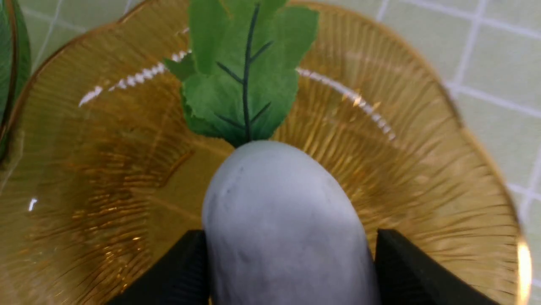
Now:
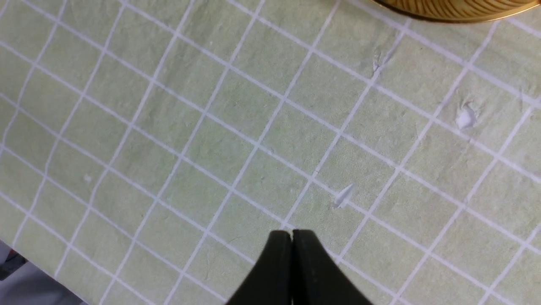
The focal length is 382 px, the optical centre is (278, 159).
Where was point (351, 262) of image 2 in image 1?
out of view
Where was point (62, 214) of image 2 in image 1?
out of view
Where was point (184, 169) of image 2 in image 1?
out of view
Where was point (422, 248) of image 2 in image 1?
out of view
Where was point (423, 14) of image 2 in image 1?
out of view
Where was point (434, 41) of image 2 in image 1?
out of view
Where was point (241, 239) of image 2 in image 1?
out of view
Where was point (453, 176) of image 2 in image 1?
out of view
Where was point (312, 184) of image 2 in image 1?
out of view
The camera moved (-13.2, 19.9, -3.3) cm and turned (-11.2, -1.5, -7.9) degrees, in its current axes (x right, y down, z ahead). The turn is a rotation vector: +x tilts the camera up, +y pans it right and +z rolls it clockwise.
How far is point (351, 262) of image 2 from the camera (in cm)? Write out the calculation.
Match in image 1: out of view, so can't triangulate
Depth by eye ~ 28.4 cm
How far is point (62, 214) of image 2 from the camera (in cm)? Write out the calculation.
Match in image 1: out of view, so can't triangulate
Depth by eye ~ 32.8 cm
